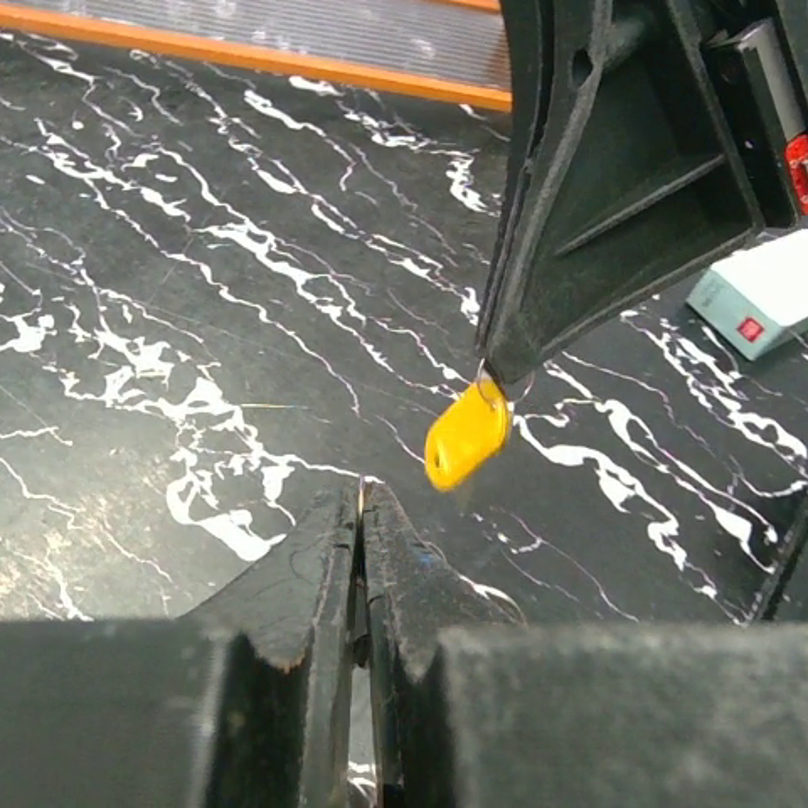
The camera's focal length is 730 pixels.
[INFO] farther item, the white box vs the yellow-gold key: white box
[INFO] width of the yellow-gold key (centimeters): 2.0
